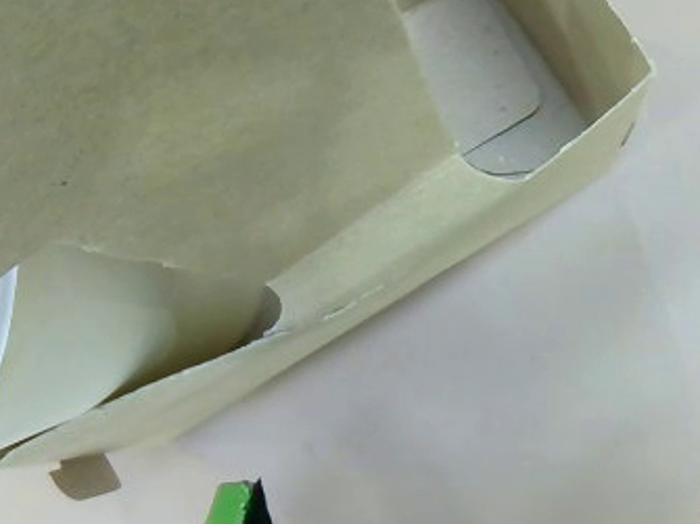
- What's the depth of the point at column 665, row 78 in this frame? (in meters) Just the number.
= 0.229
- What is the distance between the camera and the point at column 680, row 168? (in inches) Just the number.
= 8.8
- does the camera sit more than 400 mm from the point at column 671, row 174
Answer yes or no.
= No
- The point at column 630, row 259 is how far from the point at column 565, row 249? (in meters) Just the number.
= 0.021
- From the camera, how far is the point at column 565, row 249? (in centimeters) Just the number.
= 23.2
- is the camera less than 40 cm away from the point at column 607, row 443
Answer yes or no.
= Yes
